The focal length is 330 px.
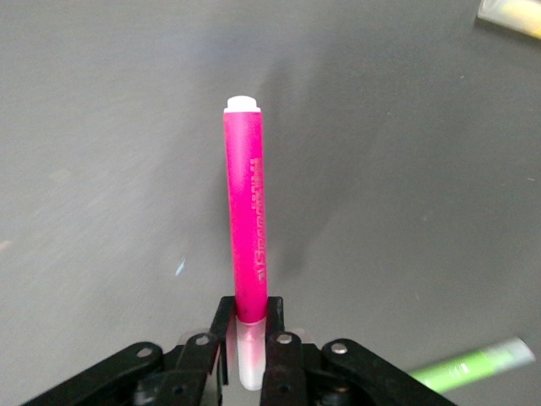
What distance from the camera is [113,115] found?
17.8cm

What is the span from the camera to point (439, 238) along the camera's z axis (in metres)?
0.234

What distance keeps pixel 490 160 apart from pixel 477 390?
0.204m

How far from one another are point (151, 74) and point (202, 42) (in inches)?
1.26

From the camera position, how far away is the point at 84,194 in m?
0.187

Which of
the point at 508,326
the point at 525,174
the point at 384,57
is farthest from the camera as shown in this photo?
the point at 508,326

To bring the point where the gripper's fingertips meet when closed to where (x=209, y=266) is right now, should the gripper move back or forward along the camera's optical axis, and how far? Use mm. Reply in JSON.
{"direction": "forward", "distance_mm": 47}

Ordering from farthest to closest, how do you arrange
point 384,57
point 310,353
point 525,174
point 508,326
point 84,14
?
1. point 508,326
2. point 525,174
3. point 384,57
4. point 84,14
5. point 310,353

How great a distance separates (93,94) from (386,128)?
170 mm

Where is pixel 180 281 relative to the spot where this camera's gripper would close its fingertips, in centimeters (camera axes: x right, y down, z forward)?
(-5.0, -1.4, 4.7)

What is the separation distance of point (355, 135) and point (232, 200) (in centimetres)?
10.3

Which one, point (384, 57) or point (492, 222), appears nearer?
point (384, 57)

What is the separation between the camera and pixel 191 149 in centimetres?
18.9

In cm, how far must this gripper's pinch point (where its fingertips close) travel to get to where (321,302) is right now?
8.2

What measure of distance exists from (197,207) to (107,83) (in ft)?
0.272

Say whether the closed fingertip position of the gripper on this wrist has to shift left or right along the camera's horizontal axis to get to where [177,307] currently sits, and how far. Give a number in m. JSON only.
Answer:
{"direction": "left", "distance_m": 0.053}

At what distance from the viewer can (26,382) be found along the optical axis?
0.704 feet

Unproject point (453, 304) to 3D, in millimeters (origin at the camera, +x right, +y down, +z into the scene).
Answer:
(140, 76, 253)

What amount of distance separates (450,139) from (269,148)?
0.120m

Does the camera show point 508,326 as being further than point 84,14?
Yes

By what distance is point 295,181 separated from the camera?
204 millimetres

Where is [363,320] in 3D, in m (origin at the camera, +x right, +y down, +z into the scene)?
(0.067, 0.085, 0.243)

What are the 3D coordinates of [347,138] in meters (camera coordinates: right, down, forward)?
(0.046, -0.042, 0.202)

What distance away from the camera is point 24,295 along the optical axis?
0.649 feet

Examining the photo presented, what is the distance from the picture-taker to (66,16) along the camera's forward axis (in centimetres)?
16.2

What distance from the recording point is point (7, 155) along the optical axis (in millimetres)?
175
